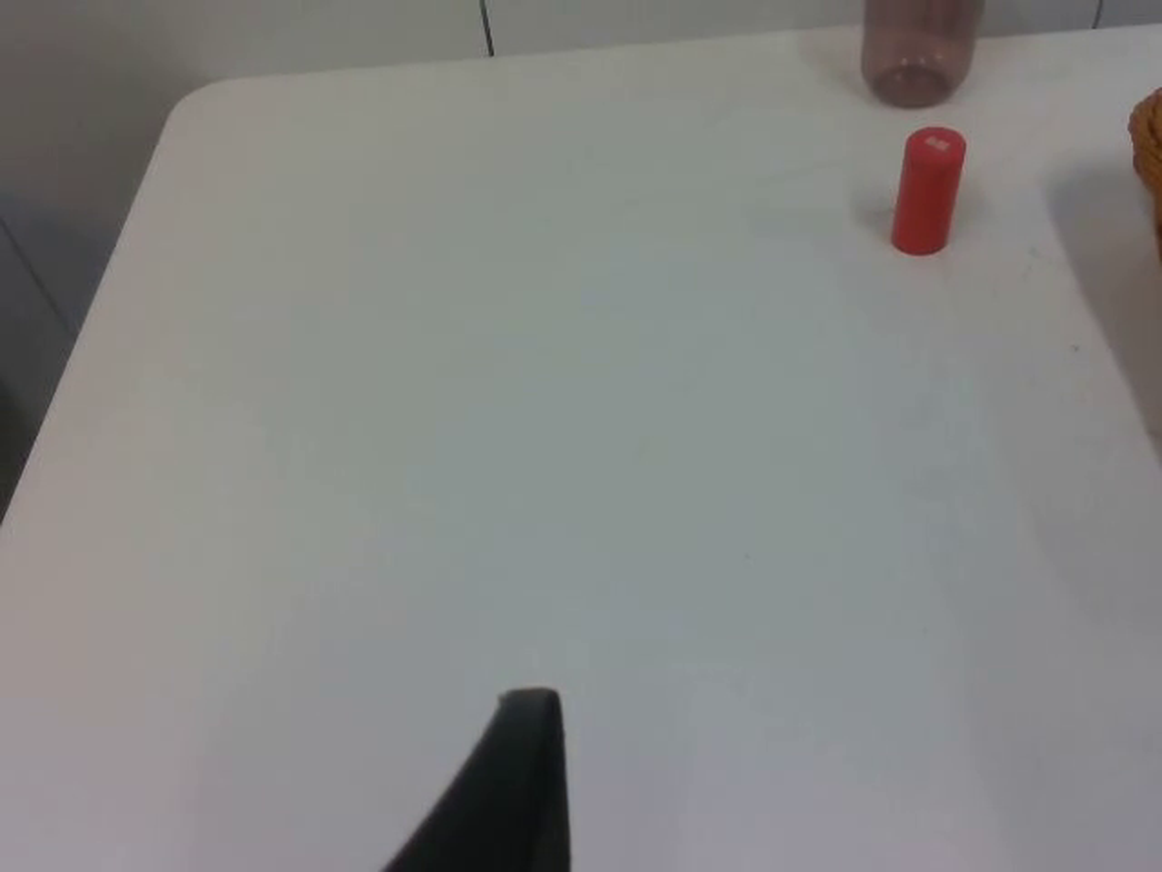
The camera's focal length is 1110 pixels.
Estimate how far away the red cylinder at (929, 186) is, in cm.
57.7
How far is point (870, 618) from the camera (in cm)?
45.3
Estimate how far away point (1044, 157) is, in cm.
64.8
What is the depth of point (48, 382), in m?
0.981
